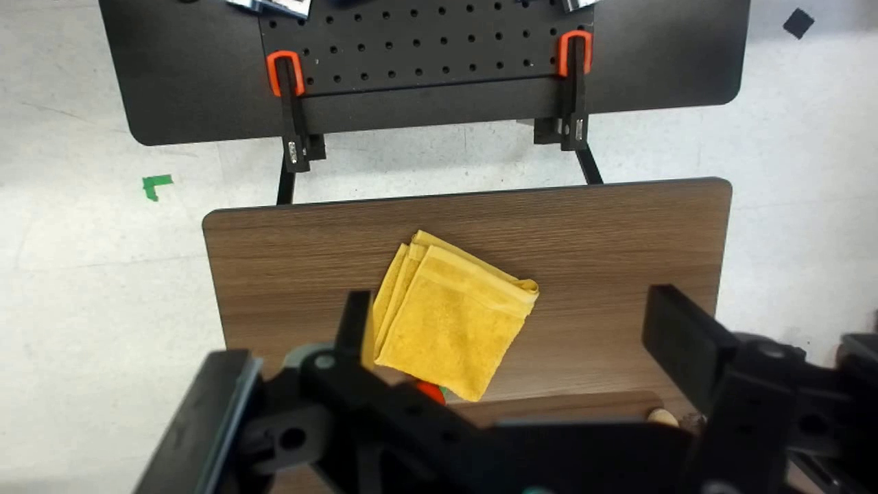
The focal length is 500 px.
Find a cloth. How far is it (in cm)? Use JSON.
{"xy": [456, 316], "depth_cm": 62.0}
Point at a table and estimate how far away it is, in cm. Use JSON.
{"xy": [618, 247], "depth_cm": 59.5}
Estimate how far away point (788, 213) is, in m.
1.354
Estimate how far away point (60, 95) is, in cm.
119.4
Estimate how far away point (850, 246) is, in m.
1.394
